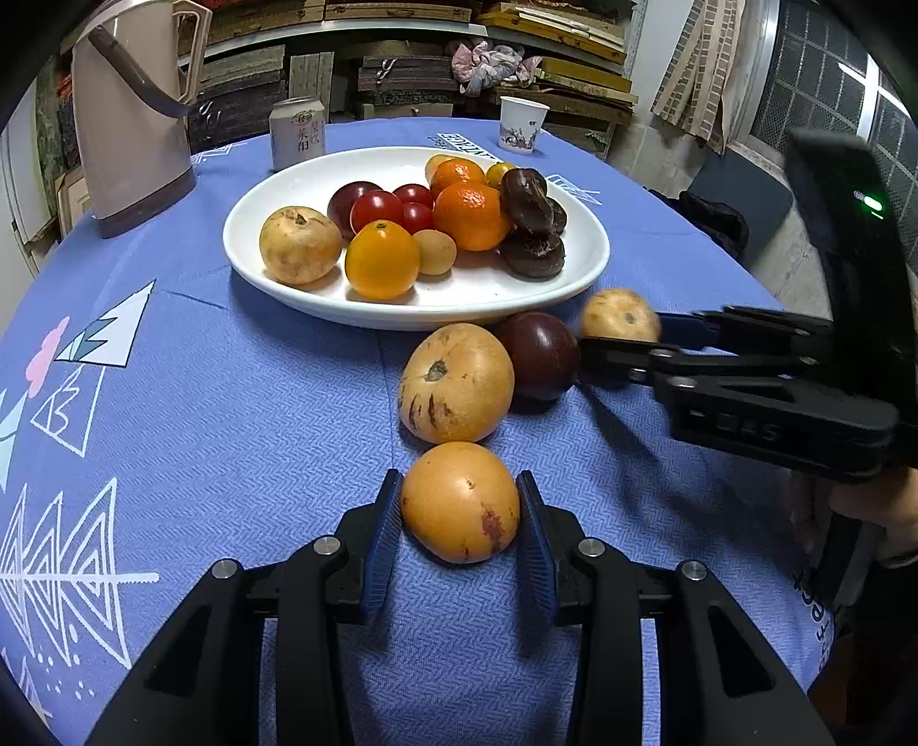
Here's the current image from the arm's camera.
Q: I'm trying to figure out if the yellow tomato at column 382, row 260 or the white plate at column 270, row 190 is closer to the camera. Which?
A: The yellow tomato
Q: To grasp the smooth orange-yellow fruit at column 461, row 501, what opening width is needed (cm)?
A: 4.0 centimeters
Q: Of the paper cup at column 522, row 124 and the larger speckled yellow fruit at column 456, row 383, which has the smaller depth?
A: The larger speckled yellow fruit
